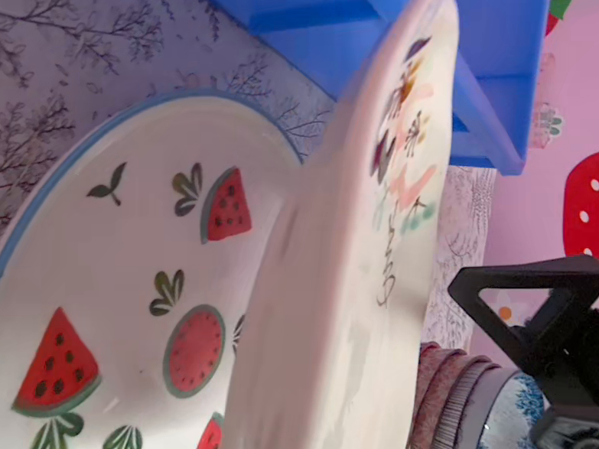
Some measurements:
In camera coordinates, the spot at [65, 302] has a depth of 17 centimetres.
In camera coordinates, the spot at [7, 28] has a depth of 16 centimetres.
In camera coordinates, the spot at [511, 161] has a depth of 39 centimetres.
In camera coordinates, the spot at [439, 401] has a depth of 35 centimetres.
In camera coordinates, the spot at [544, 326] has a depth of 29 centimetres.
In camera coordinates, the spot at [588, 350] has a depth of 29 centimetres.
